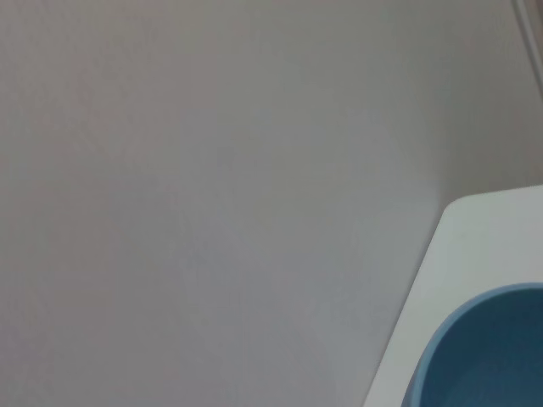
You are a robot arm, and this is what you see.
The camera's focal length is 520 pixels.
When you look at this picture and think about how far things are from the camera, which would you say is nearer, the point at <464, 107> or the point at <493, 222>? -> point at <493, 222>
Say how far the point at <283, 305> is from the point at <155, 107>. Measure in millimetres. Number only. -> 183
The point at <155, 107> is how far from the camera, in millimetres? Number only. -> 334
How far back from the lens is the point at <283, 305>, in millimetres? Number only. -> 410
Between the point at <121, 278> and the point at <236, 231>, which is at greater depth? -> point at <236, 231>
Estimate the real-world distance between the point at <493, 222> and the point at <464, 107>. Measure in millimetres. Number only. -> 229
